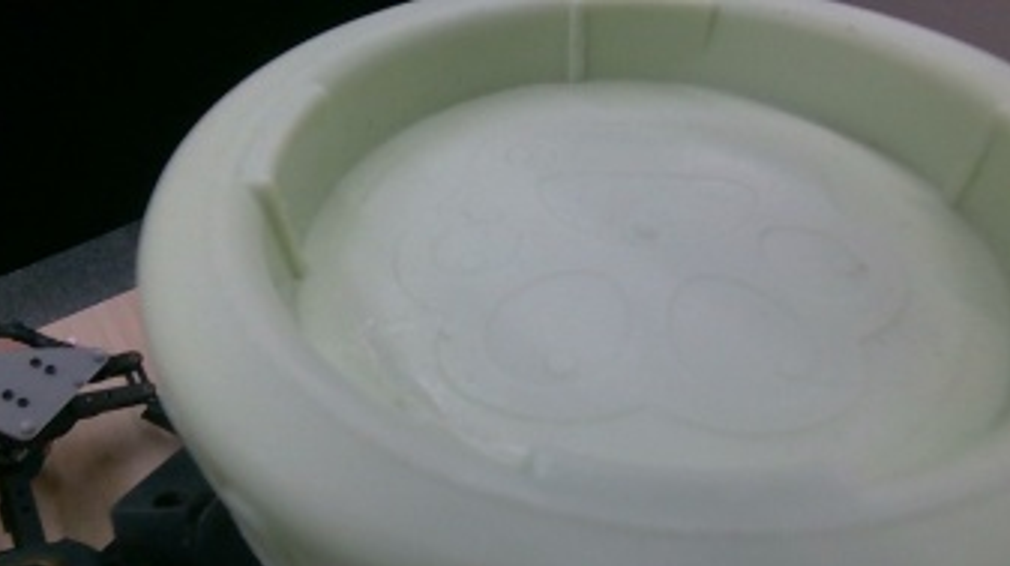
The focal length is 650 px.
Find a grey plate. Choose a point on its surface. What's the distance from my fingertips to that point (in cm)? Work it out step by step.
Where the fingertips would meet: pixel (595, 396), depth ≈ 11.2 cm
Grey plate: pixel (4, 387), depth ≈ 31.8 cm
Ahead = object depth - fingertip depth = 31.8 - 11.2 = 20.6 cm
Right of the fingertips ≈ -27.4 cm
Down from the fingertips ≈ 0.8 cm
Total distance = sqrt(ahead^2 + right^2 + down^2) = sqrt(20.6^2 + (-27.4)^2 + 0.8^2) = 34.3 cm
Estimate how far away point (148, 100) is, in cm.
122.6
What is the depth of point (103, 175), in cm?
128.9
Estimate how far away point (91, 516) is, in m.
0.410
